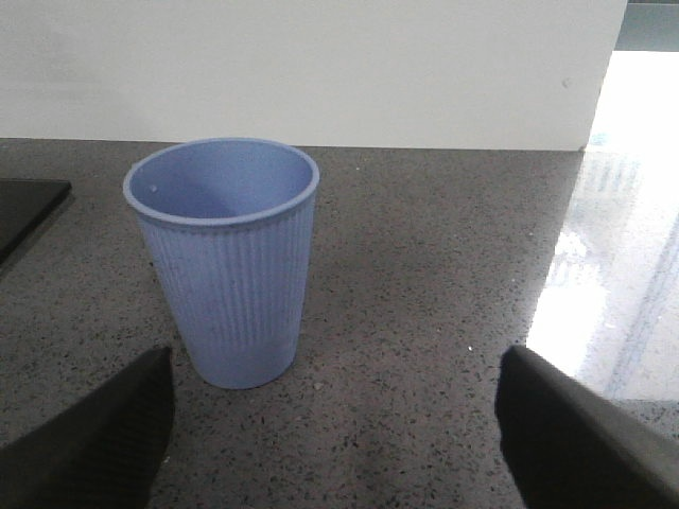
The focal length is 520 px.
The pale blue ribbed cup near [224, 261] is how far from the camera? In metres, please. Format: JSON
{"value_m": 0.208}
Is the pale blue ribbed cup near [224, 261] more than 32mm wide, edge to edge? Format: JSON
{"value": true}
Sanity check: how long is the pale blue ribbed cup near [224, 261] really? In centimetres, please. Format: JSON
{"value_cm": 12.1}
